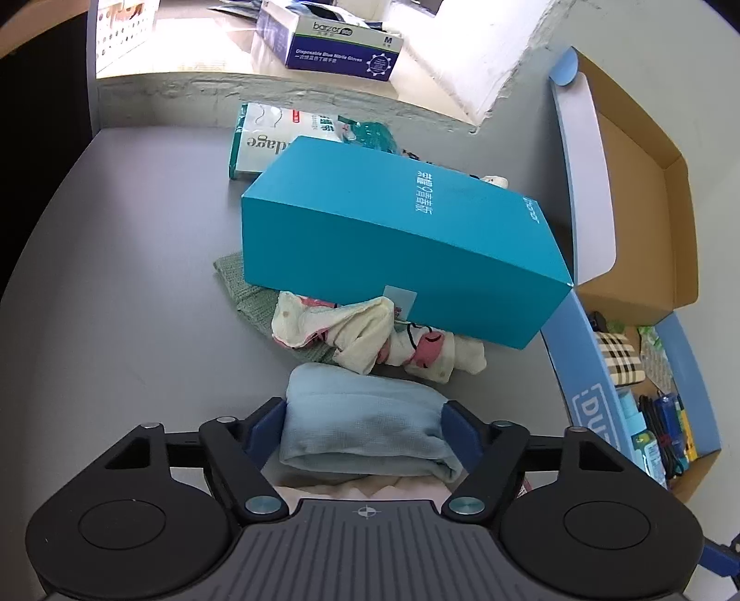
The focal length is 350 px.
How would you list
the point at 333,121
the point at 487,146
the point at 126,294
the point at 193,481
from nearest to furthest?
the point at 193,481 < the point at 126,294 < the point at 333,121 < the point at 487,146

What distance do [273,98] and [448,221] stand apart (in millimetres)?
248

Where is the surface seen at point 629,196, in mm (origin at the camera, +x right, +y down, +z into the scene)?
(329, -154, 318)

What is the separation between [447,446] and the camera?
5.59 inches

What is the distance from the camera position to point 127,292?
0.549 ft

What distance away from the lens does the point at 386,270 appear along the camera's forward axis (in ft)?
0.52

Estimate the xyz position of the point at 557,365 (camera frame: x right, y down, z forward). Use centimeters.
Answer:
(17.8, 4.3, 28.5)

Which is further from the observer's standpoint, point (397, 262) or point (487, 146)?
point (487, 146)

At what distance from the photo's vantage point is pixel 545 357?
0.25m

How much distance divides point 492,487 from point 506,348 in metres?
0.19

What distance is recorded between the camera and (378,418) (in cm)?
14.3

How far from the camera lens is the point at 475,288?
6.32 inches

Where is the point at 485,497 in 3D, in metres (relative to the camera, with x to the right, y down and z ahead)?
(0.024, 0.036, 0.061)

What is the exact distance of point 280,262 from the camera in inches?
6.46

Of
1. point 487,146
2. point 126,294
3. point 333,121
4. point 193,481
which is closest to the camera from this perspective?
point 193,481

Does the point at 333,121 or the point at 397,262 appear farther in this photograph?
the point at 333,121

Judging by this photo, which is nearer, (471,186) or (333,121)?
(471,186)

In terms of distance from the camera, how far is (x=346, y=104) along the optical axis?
0.988 ft

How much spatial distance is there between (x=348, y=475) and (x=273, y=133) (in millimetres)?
226

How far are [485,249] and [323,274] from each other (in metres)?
0.08

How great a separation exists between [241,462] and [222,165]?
0.819ft

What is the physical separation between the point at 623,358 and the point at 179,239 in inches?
15.33

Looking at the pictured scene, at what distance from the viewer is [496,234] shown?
0.16 metres
